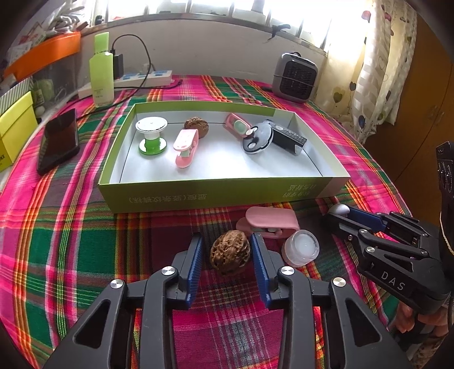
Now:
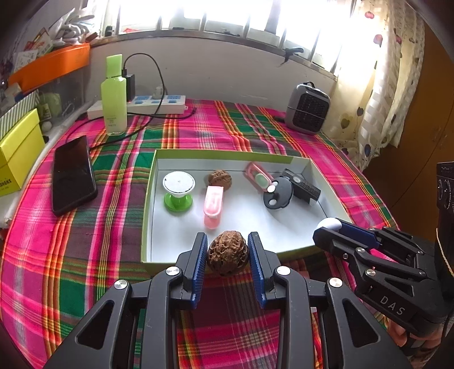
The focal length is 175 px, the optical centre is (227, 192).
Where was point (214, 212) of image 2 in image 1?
[183, 146]
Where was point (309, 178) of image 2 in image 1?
[295, 130]
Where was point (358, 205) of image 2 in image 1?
[352, 163]
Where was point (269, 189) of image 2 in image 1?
[247, 133]
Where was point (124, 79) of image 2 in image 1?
[111, 54]
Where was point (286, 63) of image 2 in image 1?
[273, 38]
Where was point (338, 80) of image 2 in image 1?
[328, 55]
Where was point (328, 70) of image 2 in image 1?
[318, 46]
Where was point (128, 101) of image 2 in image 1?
[116, 77]
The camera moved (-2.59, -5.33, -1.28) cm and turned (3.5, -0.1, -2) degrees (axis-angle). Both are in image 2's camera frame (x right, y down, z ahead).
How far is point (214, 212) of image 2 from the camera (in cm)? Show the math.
Same point in image 1: (183, 146)
Lens distortion: small
With the camera's turn undone = (183, 146) rotated by (-3.5, 0.1, 2) degrees = (185, 156)
Disparity in y = 156 - 212 = -56 px
Pixels from centre = 156 - 192 = -36 px
Depth = (focal length * move down - pixels from centre * move ahead) / disparity = (175 * (-5.33) - (-36) * (-1.28)) / (-56) = (-932.75 - 46.08) / (-56) = -978.83 / (-56) = 17.5 cm
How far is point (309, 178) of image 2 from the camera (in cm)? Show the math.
Same point in image 1: (295, 130)
Lens distortion: too large to triangulate
Depth by eye ≈ 26.9 cm
